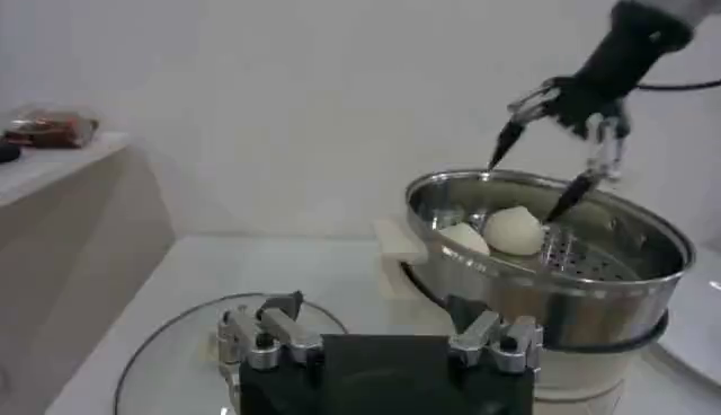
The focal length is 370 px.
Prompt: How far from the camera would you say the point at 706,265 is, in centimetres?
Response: Around 73.8 centimeters

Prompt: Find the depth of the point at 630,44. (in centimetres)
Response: Around 31.0 centimeters

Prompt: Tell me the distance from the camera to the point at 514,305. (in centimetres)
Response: Around 31.7 centimeters

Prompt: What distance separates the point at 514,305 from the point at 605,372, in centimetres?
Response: Around 12.6 centimeters

